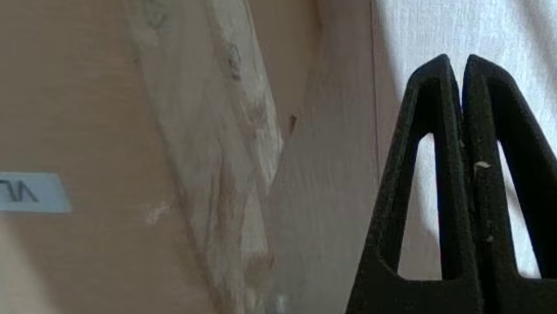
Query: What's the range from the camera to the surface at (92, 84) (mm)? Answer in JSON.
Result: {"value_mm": 130}
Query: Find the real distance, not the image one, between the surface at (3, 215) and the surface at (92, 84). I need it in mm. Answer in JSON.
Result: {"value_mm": 43}
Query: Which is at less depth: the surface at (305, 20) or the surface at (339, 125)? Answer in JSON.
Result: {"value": "surface at (305, 20)"}
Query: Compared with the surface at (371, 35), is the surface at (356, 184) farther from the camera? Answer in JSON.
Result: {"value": true}
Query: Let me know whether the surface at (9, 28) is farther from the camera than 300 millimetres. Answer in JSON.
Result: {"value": false}
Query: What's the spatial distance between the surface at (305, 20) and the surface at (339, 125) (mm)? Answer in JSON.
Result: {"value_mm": 76}
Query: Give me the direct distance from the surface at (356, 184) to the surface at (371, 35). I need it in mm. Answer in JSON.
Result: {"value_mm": 93}
